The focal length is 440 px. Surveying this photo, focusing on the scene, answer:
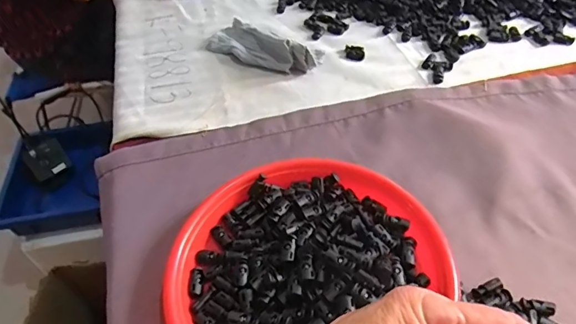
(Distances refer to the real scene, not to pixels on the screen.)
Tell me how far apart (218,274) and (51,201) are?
24.46 inches

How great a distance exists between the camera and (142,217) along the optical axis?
47.9 cm

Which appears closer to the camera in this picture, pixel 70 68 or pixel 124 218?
pixel 124 218

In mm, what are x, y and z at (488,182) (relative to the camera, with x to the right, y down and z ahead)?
(218, 22, 476)

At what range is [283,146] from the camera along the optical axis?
541mm

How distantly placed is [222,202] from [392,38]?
1.297ft

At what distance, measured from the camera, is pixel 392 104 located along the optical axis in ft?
1.837

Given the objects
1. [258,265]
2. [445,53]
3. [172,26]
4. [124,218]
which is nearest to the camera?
[258,265]

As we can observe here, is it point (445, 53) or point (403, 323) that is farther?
point (445, 53)

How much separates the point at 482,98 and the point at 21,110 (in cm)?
103.3

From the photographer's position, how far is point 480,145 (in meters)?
0.503

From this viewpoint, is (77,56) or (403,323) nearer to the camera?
(403,323)

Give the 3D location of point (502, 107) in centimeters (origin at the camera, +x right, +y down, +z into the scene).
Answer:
(27.1, -6.8, 55.3)

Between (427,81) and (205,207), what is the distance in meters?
0.357

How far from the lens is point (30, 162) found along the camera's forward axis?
88.4cm

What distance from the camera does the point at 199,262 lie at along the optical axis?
0.429m

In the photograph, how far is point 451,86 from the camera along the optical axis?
594 mm

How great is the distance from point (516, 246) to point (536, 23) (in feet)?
1.369

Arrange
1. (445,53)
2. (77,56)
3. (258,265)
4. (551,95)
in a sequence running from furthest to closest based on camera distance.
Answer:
(77,56)
(445,53)
(551,95)
(258,265)

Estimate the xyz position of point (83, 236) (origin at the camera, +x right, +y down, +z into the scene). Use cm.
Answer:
(-40.4, 14.7, 86.5)

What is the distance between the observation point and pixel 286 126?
55.5cm

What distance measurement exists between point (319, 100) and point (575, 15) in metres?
0.433

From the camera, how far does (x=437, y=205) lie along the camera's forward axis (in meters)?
0.468
